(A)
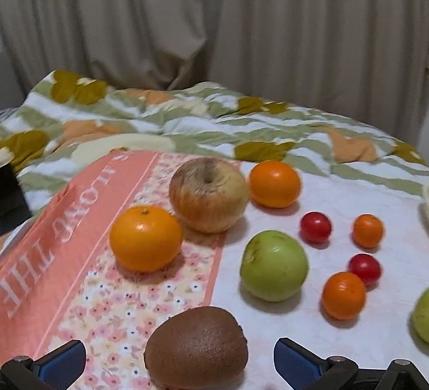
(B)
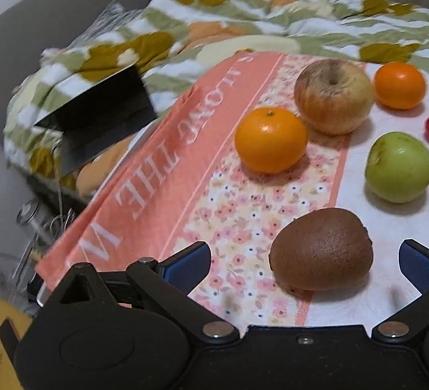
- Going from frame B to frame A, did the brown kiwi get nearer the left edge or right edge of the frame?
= left edge
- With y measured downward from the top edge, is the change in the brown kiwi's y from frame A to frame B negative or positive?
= negative
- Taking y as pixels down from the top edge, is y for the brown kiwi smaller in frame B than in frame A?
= yes
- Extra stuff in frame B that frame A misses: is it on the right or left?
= left
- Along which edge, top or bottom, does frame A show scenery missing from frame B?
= top
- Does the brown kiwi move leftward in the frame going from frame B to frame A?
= yes
